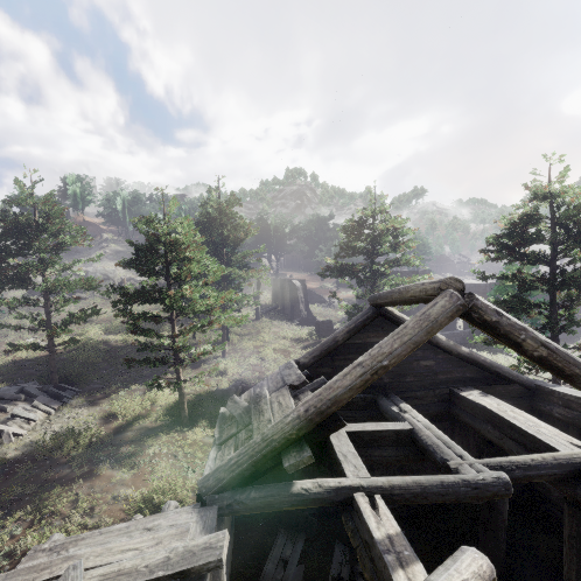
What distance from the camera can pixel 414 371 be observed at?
10.9 meters

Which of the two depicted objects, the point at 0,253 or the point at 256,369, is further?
the point at 256,369

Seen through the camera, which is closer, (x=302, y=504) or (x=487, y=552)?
(x=302, y=504)

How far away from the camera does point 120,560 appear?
4363 mm

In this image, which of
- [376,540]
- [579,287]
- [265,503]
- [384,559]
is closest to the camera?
[384,559]

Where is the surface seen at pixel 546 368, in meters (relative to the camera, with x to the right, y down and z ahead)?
(4.16, 1.31, 6.38)

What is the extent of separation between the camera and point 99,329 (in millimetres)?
30413

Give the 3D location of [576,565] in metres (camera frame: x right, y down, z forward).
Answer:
(5.04, 4.88, 6.62)

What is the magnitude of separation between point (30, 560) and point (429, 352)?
10145 millimetres

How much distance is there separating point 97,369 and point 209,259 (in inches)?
491

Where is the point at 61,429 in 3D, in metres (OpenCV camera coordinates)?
(-9.34, 5.69, 14.05)

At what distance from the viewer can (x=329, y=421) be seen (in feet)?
19.9

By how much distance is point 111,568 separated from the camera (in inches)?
165

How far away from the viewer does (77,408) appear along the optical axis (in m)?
17.1

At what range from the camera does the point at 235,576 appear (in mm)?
8465

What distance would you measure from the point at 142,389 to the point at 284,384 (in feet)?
44.4

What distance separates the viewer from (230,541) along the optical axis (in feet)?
28.2

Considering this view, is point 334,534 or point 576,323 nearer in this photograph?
point 334,534

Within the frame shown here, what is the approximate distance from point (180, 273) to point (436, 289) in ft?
36.1

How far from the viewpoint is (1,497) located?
430 inches

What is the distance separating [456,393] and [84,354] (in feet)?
78.0

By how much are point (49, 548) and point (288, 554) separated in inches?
243

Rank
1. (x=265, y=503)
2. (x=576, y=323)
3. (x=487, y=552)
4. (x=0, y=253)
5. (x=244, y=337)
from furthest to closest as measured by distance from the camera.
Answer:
(x=244, y=337) > (x=0, y=253) > (x=576, y=323) > (x=487, y=552) > (x=265, y=503)
